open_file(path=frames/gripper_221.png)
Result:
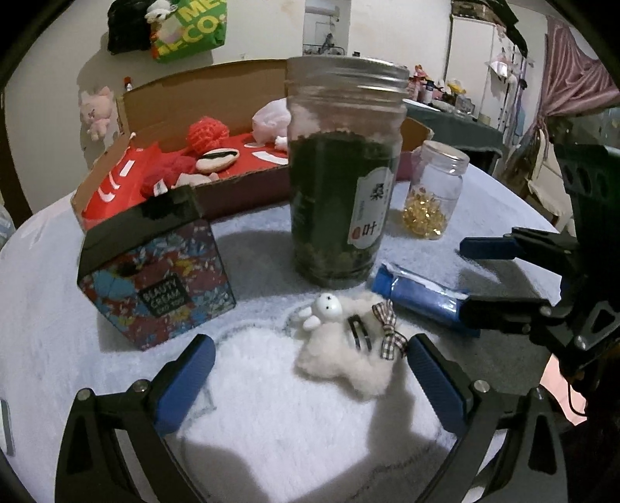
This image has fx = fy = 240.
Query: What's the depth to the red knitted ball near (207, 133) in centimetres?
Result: 25.9 cm
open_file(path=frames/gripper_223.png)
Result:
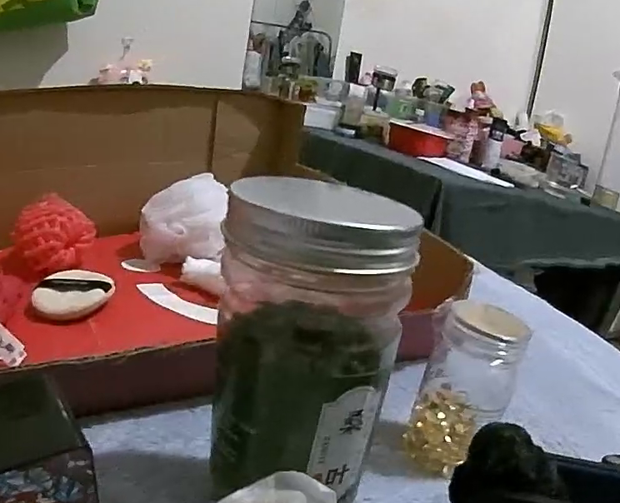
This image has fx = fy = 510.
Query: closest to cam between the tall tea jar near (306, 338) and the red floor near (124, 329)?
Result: The tall tea jar
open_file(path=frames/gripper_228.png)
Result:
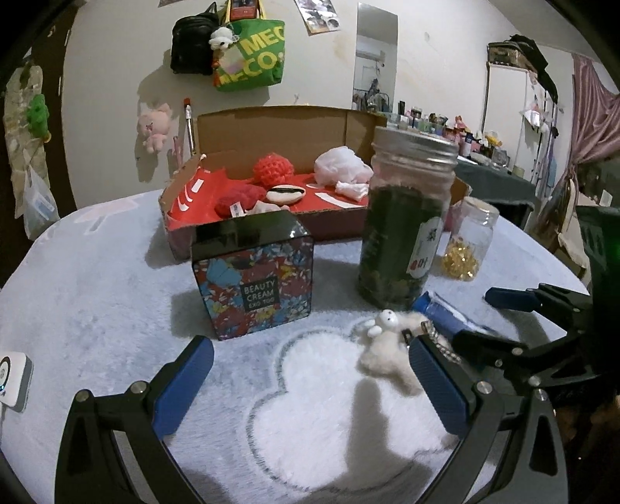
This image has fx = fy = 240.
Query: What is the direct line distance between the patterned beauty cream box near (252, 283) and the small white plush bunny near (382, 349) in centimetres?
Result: 8.6 cm
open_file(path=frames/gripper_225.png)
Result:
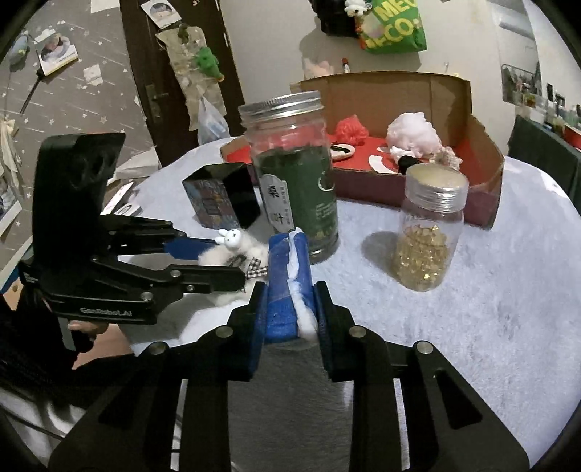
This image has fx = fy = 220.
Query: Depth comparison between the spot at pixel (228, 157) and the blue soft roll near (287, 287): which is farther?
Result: The spot at pixel (228, 157)
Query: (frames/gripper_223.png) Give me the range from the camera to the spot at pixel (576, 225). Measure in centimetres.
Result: 130.7 cm
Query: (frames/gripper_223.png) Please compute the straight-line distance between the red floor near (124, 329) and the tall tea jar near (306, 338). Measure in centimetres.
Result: 18.8 cm
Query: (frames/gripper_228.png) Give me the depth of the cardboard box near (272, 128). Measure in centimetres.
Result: 37.5 cm
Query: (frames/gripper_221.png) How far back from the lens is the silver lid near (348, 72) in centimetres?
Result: 6.3 cm
